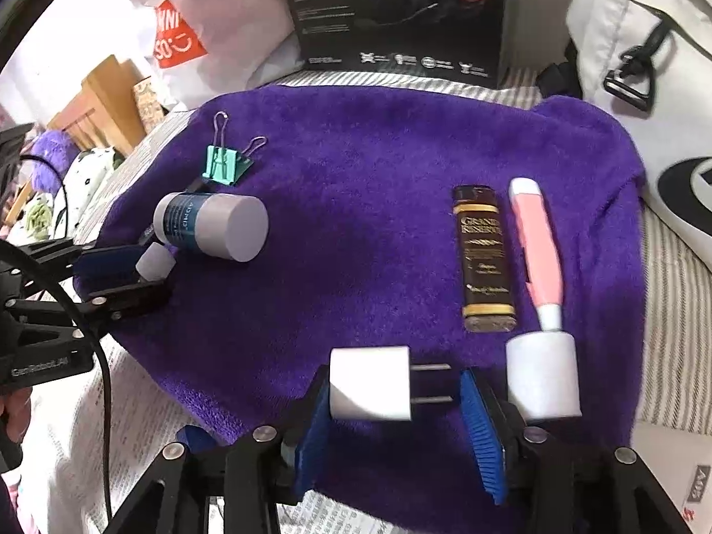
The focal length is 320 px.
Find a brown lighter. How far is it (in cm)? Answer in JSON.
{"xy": [484, 257], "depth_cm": 14.2}
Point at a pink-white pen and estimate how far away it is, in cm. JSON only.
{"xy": [538, 247], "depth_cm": 14.0}
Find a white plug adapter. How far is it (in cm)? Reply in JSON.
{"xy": [371, 383], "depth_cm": 10.5}
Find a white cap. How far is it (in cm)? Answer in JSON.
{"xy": [543, 381], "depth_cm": 9.9}
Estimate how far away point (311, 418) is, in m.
0.084
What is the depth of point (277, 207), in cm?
18.2
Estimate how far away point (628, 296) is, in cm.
10.8
